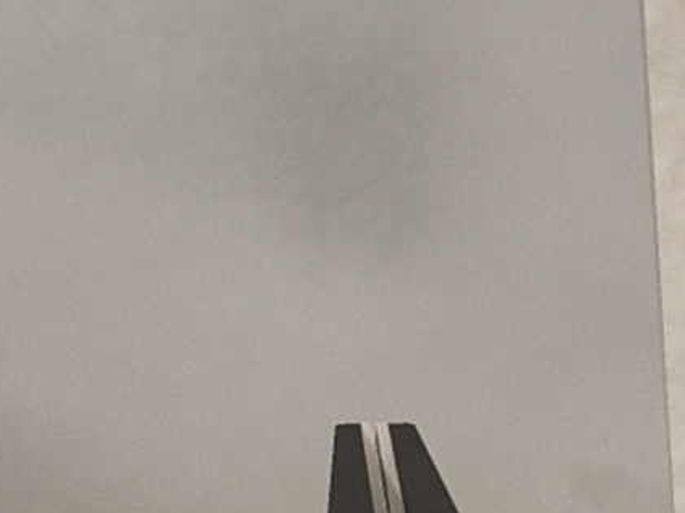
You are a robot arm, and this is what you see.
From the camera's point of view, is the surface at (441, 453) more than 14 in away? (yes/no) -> no
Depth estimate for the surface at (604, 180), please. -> 5.8 in
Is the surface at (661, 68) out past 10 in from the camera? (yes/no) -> yes
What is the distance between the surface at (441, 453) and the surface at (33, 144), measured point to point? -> 5.2 in
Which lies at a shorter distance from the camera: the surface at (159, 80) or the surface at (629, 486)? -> the surface at (159, 80)
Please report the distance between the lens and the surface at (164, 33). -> 5.3 in
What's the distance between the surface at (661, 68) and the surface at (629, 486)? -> 28.5 in
